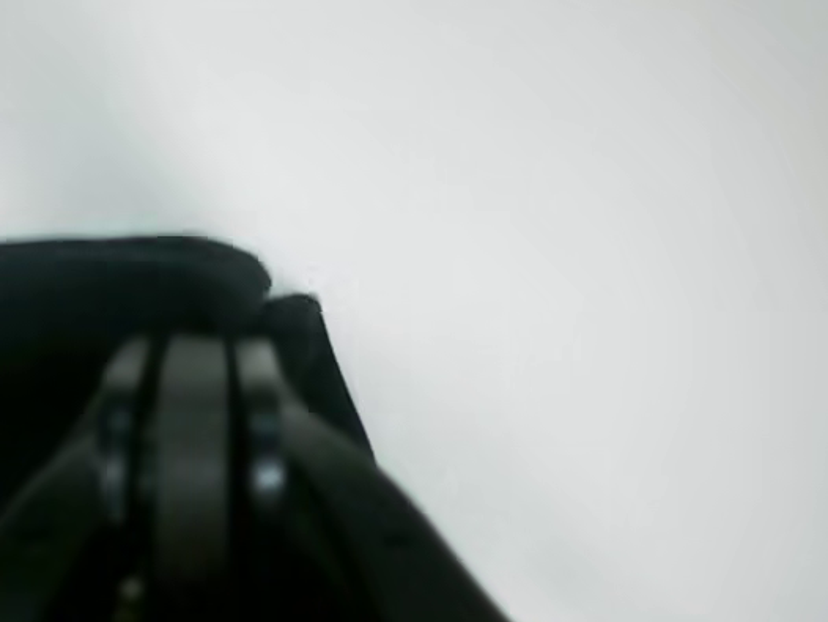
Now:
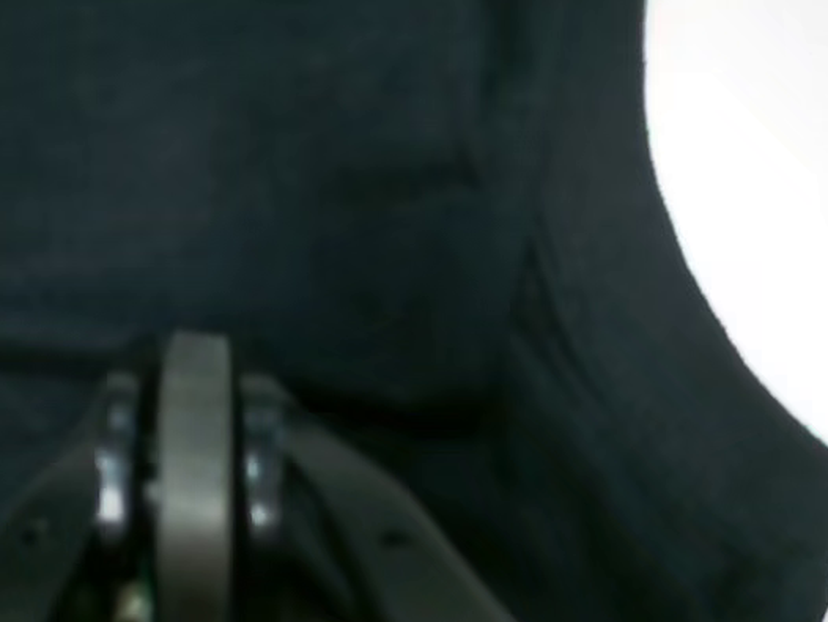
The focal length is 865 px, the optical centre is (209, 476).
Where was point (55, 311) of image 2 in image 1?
out of view
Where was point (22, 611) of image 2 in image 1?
on the gripper
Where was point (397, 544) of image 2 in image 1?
on the gripper
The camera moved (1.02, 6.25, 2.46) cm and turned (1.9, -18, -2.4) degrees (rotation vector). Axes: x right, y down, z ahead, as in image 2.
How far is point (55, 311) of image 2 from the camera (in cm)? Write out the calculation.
In image 1: out of view, so can't triangulate
Estimated depth ≈ 18.9 cm
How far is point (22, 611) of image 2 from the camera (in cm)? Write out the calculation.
In image 1: it moves with the camera, so can't triangulate
Estimated depth ≈ 7.6 cm
